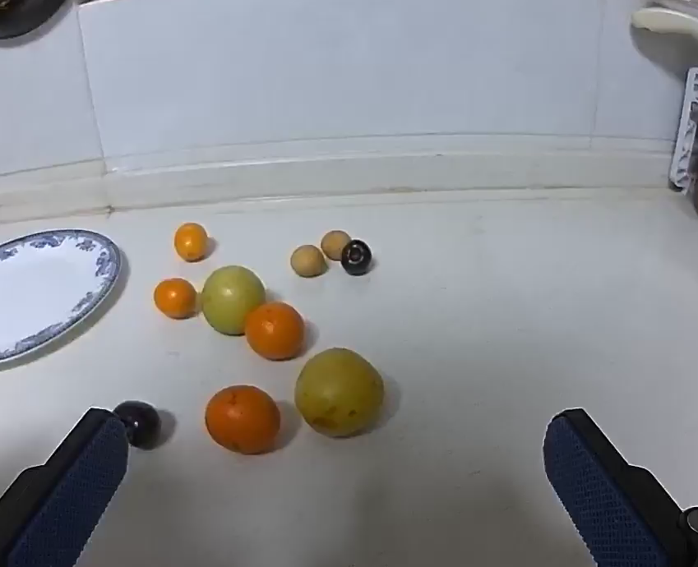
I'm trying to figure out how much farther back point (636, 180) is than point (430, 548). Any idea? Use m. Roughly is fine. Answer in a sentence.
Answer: The depth gap between point (430, 548) and the farther point (636, 180) is 0.34 m.
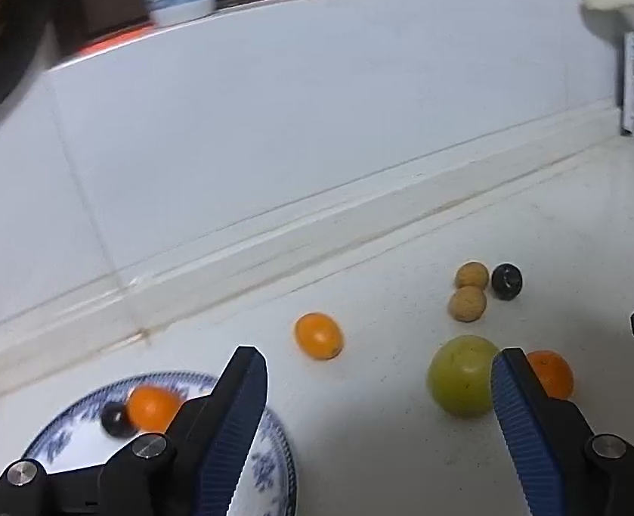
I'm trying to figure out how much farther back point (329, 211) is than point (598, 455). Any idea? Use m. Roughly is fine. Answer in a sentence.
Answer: The depth gap between point (598, 455) and the farther point (329, 211) is 0.38 m.
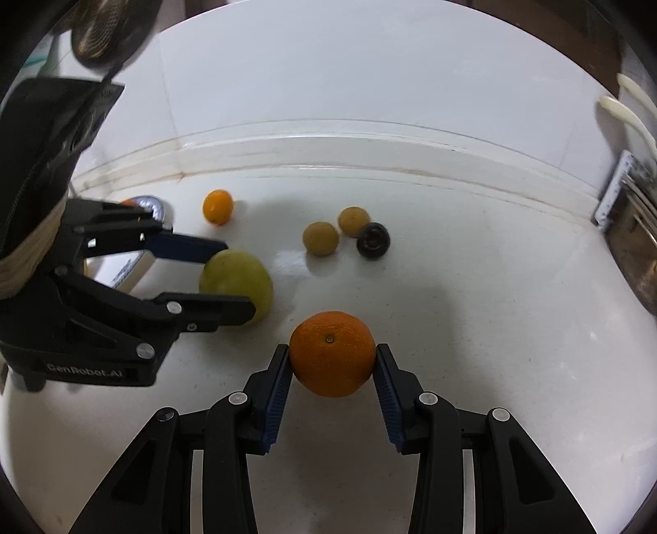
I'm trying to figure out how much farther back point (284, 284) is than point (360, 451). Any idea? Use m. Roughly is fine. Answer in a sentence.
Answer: The depth gap between point (360, 451) and the farther point (284, 284) is 0.07 m.
